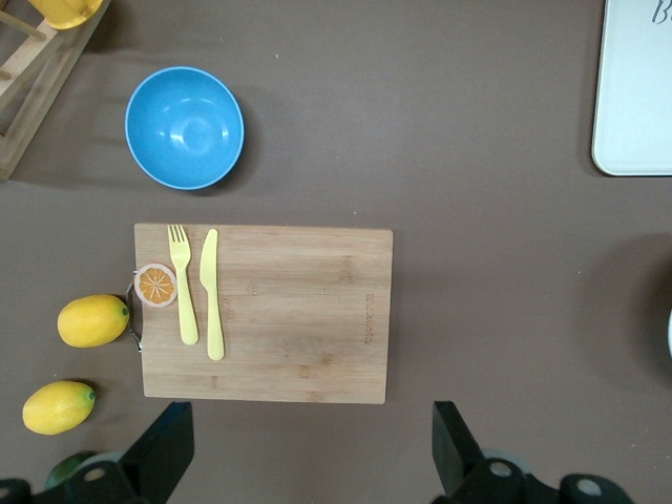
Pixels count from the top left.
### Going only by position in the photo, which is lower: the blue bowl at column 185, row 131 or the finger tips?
the finger tips

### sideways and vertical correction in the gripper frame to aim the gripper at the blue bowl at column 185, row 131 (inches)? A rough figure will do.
7 inches to the left; 7 inches up

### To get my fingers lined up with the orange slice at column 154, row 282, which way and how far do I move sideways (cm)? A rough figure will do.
23 centimetres to the left

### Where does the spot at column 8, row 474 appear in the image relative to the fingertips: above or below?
below

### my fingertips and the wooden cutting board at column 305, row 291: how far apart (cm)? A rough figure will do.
around 37 centimetres

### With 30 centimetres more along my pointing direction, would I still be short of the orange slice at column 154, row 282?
yes

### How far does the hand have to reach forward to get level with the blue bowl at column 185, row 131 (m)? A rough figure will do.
around 0.36 metres

